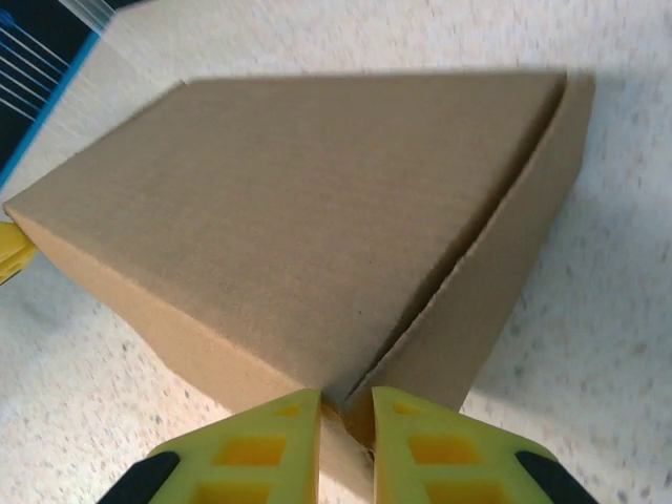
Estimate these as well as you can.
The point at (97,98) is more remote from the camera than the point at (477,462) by 0.48 metres.
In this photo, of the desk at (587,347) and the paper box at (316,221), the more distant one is the desk.
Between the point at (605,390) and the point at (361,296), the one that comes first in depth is the point at (361,296).
